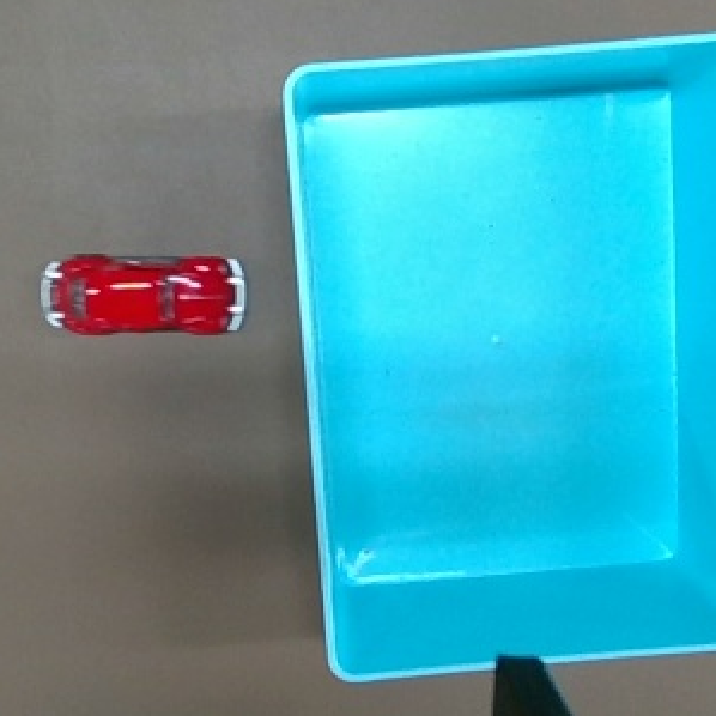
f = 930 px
Prompt: Which edge of the photo, right or left, is the red beetle toy farther from?
(A) right
(B) left
Response: A

Prompt: If you kept only the pixel columns with index below width / 2, would the red beetle toy still be visible?
(A) no
(B) yes
Response: B

